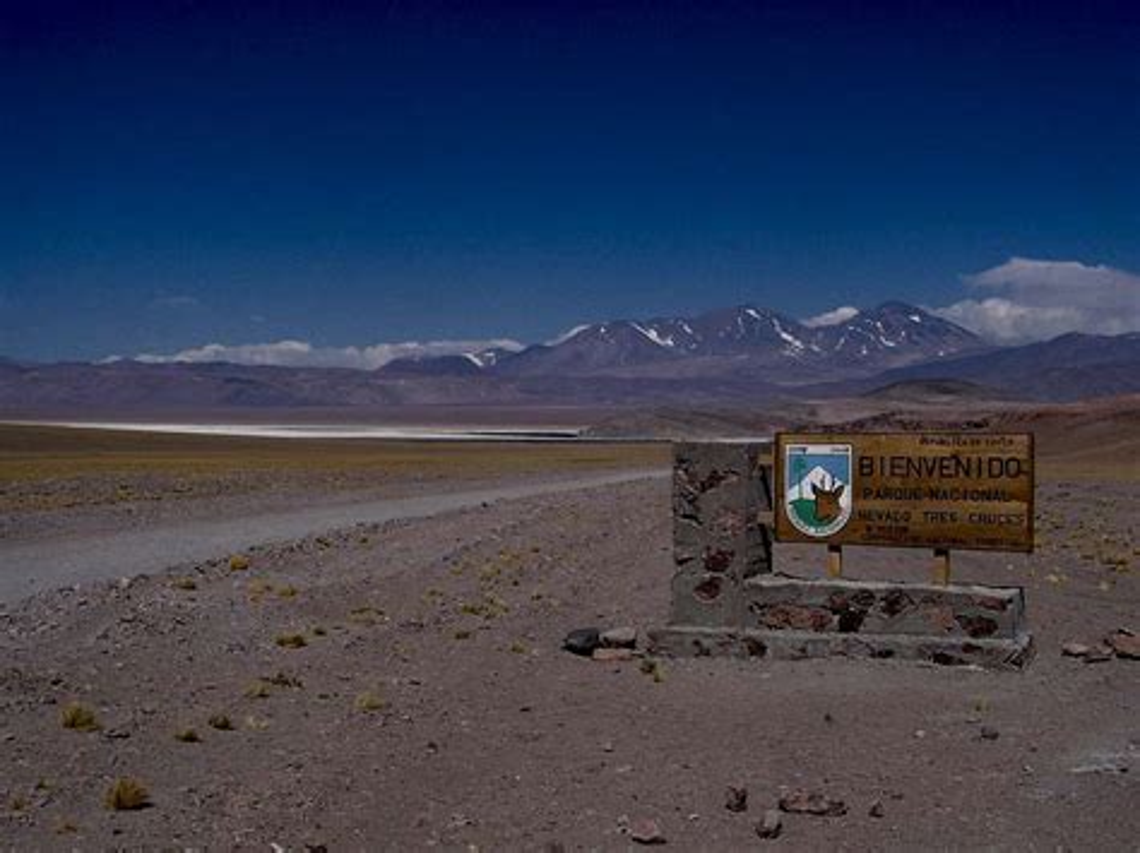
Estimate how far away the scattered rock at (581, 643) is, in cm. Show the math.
Edge pixels: (561, 642), (601, 642)
True size ≈ 37.3 cm
Size in pixels = 601 − 561 = 40 px
Focal length ≈ 1470 px
Depth = focal length × true size / size in pixels = 1470 × 37.3 / 40 = 1370.8 cm
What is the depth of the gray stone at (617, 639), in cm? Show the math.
Edge pixels: (601, 637), (638, 637)
True size ≈ 34.8 cm
Size in pixels = 638 − 601 = 37 px
Depth = focal length × true size / size in pixels = 1470 × 34.8 / 37 = 1382.6 cm
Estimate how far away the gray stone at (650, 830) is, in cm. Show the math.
Edge pixels: (629, 834), (664, 834)
True size ≈ 19.8 cm
Size in pixels = 664 − 629 = 35 px
Depth = focal length × true size / size in pixels = 1470 × 19.8 / 35 = 831.6 cm
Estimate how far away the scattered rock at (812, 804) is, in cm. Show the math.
Edge pixels: (777, 801), (847, 807)
True size ≈ 41.2 cm
Size in pixels = √((847 − 777)² + (807 − 801)²) = 70 px
Depth = focal length × true size / size in pixels = 1470 × 41.2 / 70 = 865.2 cm
